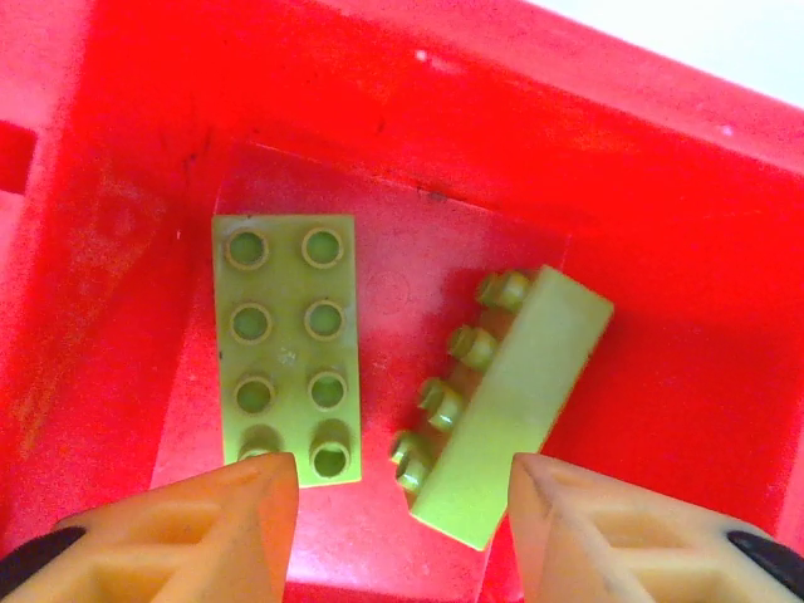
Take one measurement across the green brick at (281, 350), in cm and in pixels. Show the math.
Physical span ≈ 3.2 cm
Opposite edges: (219, 352), (357, 348)
Span in the image = sqrt((357 - 219)^2 + (352 - 348)^2) = 138 px
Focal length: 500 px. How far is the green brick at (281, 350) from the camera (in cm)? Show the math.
Distance from the camera = focal length * physical span / span in the image = 500 * 3.2 / 138 = 11.6 cm
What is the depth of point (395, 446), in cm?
13.5
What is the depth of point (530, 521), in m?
0.08
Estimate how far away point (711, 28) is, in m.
0.15
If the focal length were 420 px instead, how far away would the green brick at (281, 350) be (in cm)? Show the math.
Distance from the camera = focal length * physical span / span in the image = 420 * 3.2 / 138 = 9.7 cm
